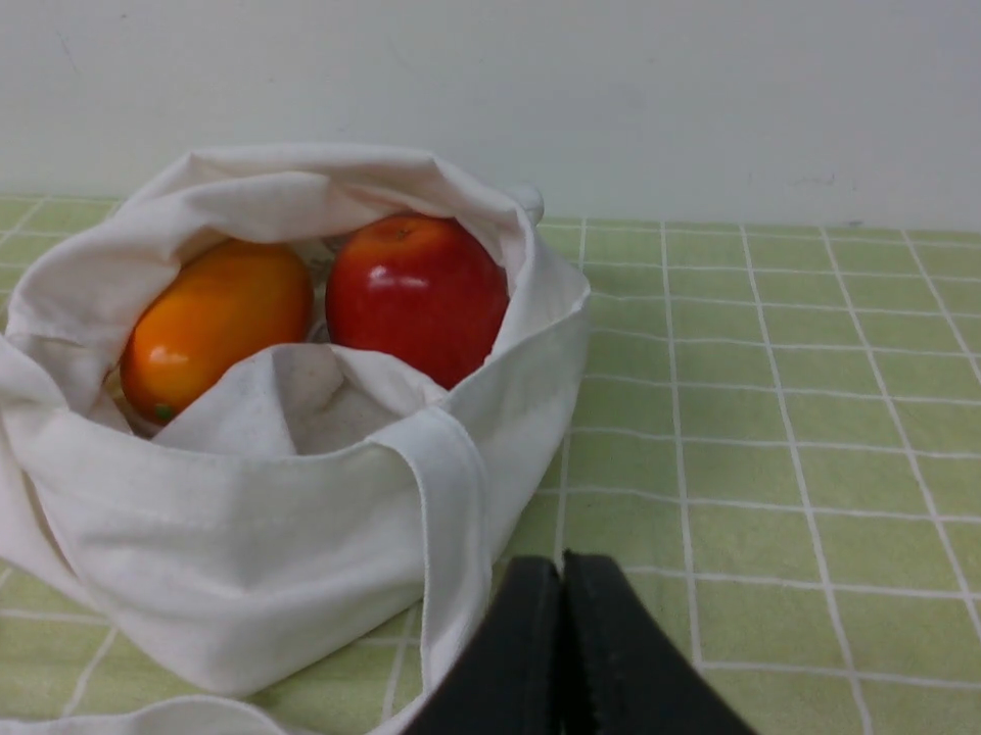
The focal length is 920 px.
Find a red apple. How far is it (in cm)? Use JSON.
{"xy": [418, 284], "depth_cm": 35.2}
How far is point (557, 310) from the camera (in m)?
0.325
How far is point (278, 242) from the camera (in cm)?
38.1
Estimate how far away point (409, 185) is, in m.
0.368
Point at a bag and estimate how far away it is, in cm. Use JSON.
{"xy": [250, 532], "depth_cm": 26.5}
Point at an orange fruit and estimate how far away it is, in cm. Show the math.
Position in the image: (232, 309)
Edge pixels: (121, 376), (304, 266)
Size in the image = √((304 - 121)² + (376 - 266)²) = 214 px
True size ≈ 8.6 cm
Distance from the camera = focal length · true size / size in the image = 920 · 8.6 / 214 = 37.0 cm
